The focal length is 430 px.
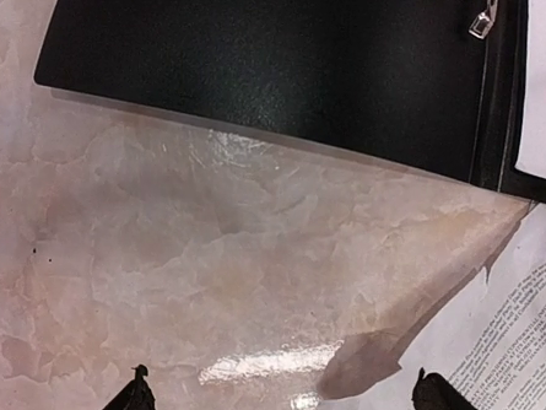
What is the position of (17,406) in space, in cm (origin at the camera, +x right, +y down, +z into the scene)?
(-16.1, 12.9, 22.2)

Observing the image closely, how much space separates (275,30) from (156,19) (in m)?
0.06

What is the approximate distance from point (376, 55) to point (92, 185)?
0.530 feet

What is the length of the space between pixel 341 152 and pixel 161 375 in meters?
0.15

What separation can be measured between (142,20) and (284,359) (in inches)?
7.47

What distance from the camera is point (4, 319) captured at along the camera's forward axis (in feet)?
0.72

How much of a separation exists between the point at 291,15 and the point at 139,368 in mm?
203

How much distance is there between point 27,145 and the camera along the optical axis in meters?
0.22

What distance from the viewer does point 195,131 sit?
8.52 inches

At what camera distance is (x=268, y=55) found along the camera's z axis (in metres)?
0.20

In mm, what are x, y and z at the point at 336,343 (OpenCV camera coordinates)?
(33, 73, 220)

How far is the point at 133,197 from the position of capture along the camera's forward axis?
217 mm

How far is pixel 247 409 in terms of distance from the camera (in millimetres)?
221

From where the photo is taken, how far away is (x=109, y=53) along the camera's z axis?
7.81 inches

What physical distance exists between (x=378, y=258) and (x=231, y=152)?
0.304 feet

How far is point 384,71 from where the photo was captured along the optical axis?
0.20 meters

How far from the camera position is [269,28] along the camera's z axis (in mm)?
202

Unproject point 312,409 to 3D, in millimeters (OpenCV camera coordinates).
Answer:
(21, 113, 221)
